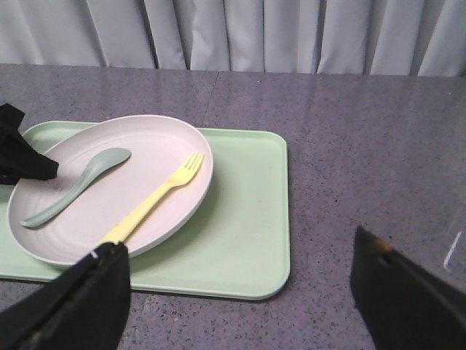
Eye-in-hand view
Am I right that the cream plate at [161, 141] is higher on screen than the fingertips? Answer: Yes
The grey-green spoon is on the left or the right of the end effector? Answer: Left
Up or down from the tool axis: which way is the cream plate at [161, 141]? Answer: Down
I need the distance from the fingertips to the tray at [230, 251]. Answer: 251 millimeters
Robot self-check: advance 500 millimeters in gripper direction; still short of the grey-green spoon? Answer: No
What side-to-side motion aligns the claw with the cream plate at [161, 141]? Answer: 100 millimeters to the left
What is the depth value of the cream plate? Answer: 487 millimeters
